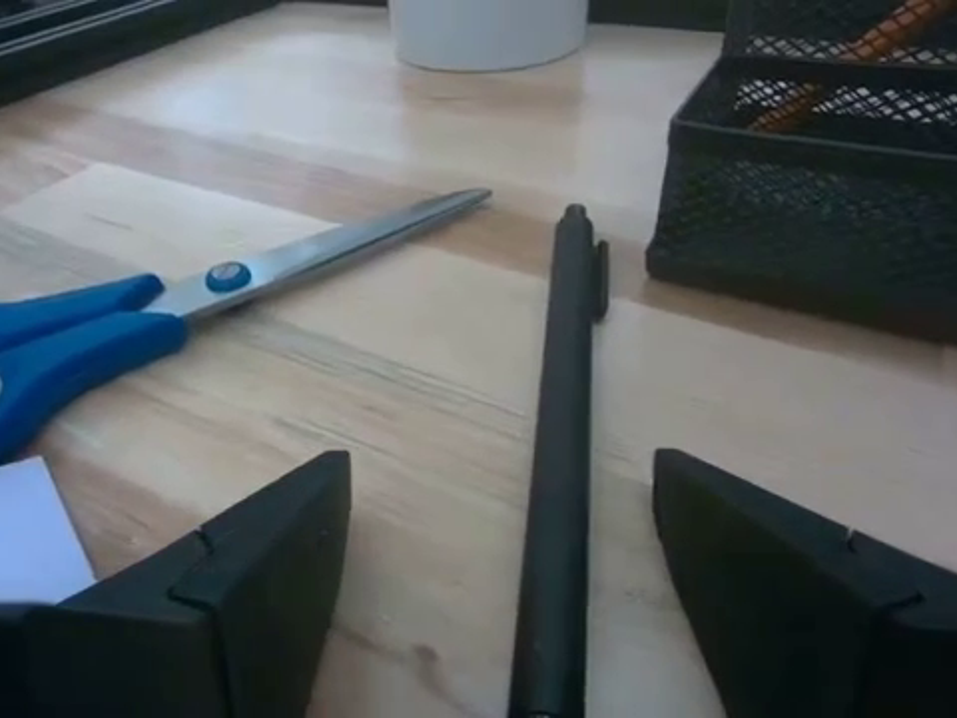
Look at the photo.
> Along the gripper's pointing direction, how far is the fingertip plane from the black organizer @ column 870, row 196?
4.2 centimeters
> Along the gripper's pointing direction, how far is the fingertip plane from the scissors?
3.9 centimeters
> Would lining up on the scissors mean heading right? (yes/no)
No
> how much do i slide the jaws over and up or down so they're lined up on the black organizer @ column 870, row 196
7.9 centimeters to the right, 4.1 centimeters up
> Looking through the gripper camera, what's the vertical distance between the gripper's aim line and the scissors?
0.6 centimeters up
